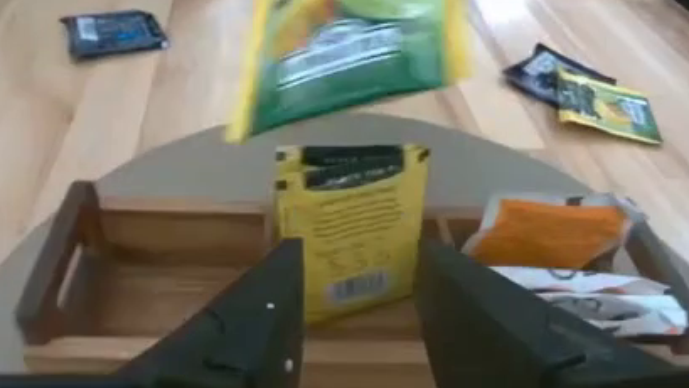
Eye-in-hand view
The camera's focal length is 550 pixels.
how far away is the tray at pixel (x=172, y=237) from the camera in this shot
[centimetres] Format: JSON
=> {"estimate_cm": 24.9}
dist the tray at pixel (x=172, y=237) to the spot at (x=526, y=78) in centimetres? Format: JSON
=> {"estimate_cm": 30.8}
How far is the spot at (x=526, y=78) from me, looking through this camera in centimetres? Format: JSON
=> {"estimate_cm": 43.2}
